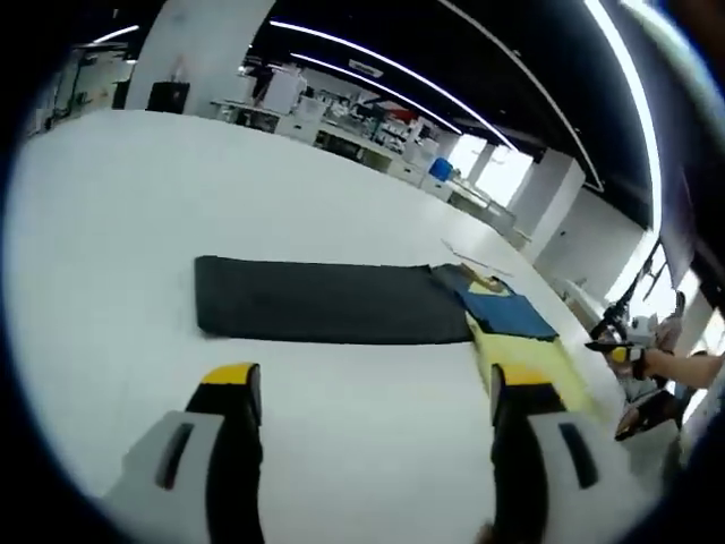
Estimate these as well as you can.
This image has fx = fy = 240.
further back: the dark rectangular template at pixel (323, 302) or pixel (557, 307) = Pixel (557, 307).
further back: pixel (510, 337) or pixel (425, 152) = Pixel (425, 152).
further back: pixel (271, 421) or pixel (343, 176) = Pixel (343, 176).
